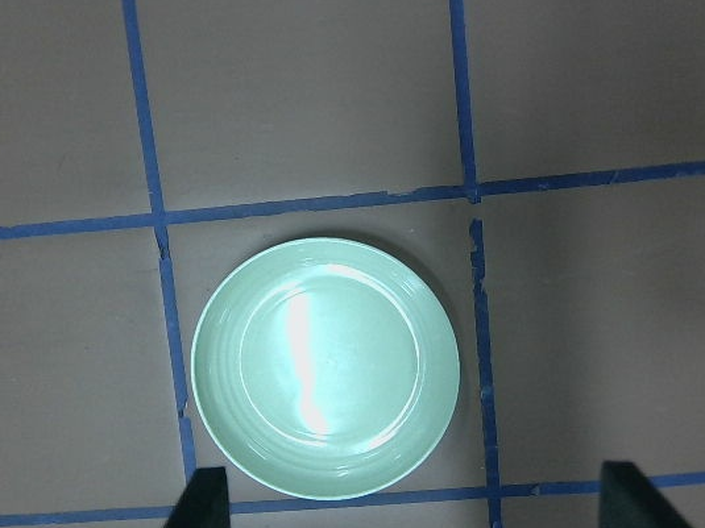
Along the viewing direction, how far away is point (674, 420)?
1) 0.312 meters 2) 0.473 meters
2
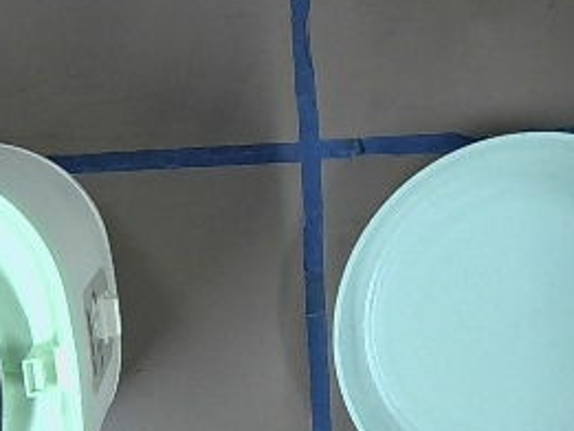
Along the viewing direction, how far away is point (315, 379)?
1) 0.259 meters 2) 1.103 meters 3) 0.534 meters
3
